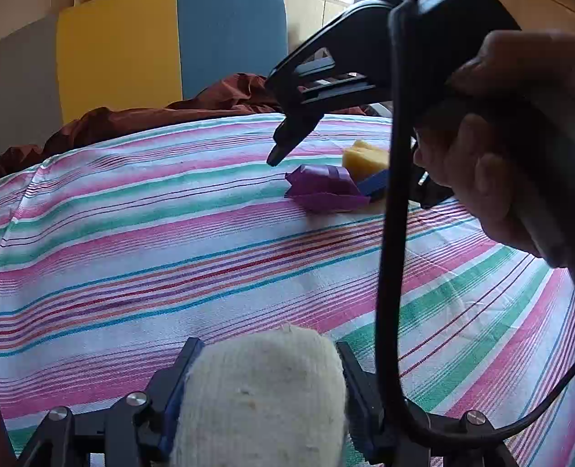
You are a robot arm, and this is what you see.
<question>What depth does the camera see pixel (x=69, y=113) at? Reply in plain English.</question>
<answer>Depth: 0.576 m.</answer>
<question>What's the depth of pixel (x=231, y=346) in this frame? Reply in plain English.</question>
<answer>0.089 m, roughly.</answer>
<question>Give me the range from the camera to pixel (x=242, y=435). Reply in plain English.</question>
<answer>I'd estimate 0.061 m.</answer>
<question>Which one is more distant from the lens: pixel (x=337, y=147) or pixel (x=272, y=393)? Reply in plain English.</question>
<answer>Pixel (x=337, y=147), I'd say.</answer>
